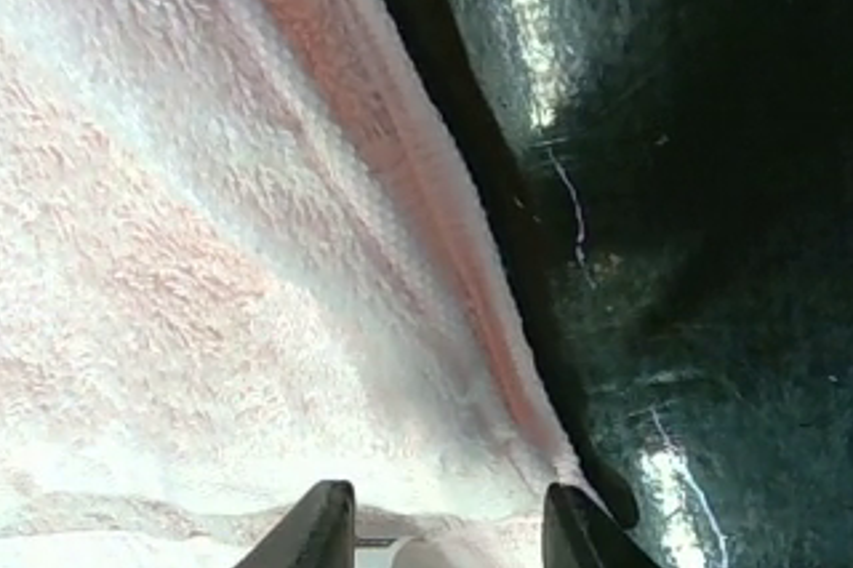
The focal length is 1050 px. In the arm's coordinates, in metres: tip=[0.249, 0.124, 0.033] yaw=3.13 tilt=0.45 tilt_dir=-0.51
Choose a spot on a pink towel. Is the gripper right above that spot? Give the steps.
Pink towel: at (41, 233)
Spot straight below the gripper: (498, 418)
Offset right in the picture ≈ -0.081 m
Offset up in the picture ≈ 0.018 m
Picture right, in the arm's axes = (cos(yaw), sin(yaw)) = (cos(3.13), sin(3.13)) = (-1.000, 0.012)
Picture up, in the arm's axes = (-sin(yaw), cos(yaw)) = (-0.012, -1.000)
Move = offset right · picture right + offset up · picture up = -0.081 · (-1.000, 0.012) + 0.018 · (-0.012, -1.000) = (0.081, -0.019) m
New position = tip + move = (0.249, 0.124) + (0.081, -0.019) = (0.330, 0.105) m
Length of the move = √(0.081² + (-0.019)²) = 0.083 m
Lined up (within 0.02 m)? 0.083 ≥ 0.02, so no
